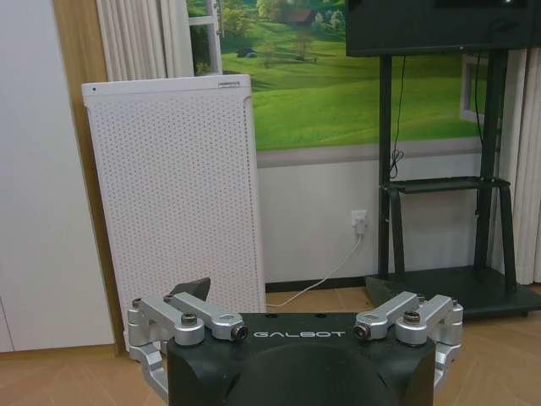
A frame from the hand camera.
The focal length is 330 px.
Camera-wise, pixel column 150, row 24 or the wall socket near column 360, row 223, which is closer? pixel column 150, row 24
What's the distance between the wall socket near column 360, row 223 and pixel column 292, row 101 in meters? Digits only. 0.70
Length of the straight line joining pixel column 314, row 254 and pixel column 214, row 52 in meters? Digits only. 1.11
